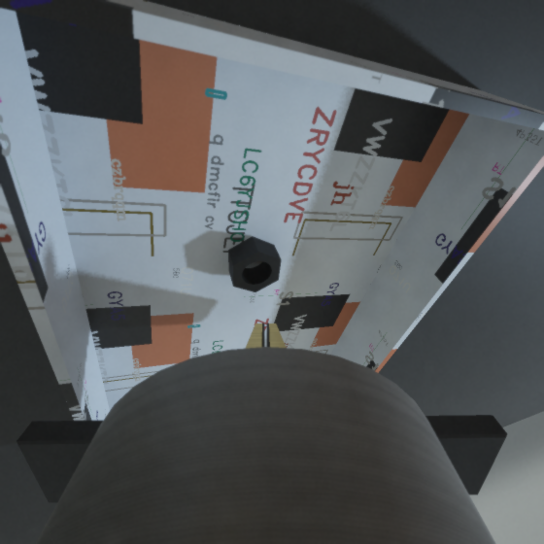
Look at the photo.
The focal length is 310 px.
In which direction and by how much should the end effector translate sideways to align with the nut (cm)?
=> left: 0.3
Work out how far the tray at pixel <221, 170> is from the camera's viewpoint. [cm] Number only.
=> 8.4
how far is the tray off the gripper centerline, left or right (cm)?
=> left: 1.1
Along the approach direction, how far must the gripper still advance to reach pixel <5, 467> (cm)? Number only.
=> 0.7
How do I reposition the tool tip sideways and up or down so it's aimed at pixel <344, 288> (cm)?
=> right: 3.5 and up: 0.9
